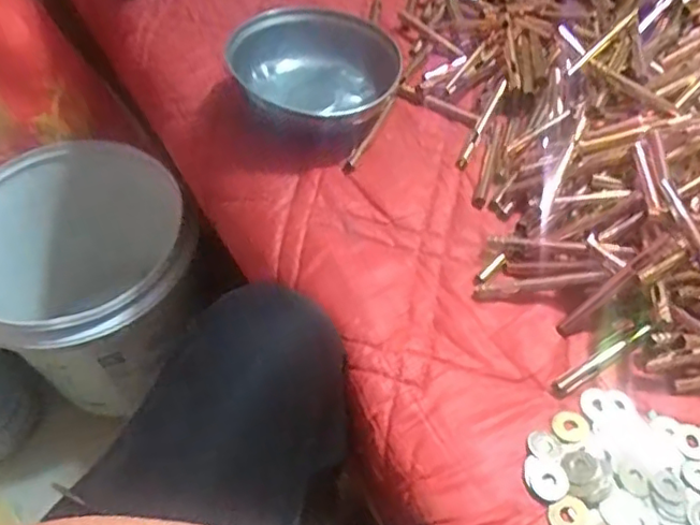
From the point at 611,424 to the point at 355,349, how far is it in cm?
16.5

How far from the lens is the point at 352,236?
0.475 m

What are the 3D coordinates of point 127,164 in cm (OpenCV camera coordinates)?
(-29.7, -13.0, 85.3)

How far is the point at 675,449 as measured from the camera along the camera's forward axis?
38.2 cm

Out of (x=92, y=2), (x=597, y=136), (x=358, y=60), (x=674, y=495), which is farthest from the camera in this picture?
(x=92, y=2)

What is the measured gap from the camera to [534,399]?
400 mm

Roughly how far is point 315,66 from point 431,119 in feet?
0.383

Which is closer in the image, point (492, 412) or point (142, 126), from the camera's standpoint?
point (492, 412)

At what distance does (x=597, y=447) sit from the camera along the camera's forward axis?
38.0 cm

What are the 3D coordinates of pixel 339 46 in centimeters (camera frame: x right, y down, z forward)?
(-0.9, -19.4, 57.8)

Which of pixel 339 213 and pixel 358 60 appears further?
pixel 358 60

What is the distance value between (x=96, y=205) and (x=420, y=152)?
57.4 cm

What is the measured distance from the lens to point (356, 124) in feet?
1.682

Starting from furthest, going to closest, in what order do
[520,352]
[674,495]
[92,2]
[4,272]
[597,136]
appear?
1. [4,272]
2. [92,2]
3. [597,136]
4. [520,352]
5. [674,495]

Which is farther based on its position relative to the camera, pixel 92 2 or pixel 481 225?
pixel 92 2

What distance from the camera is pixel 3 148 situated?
81.5 centimetres

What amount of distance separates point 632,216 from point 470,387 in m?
0.169

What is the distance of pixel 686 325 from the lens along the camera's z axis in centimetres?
40.3

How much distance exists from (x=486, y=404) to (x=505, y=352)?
0.133ft

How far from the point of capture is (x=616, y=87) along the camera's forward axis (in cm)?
49.7

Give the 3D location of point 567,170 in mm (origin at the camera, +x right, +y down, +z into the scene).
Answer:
(160, -68, 470)

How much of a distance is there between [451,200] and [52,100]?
28.81 inches

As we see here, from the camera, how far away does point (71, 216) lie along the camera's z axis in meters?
0.926
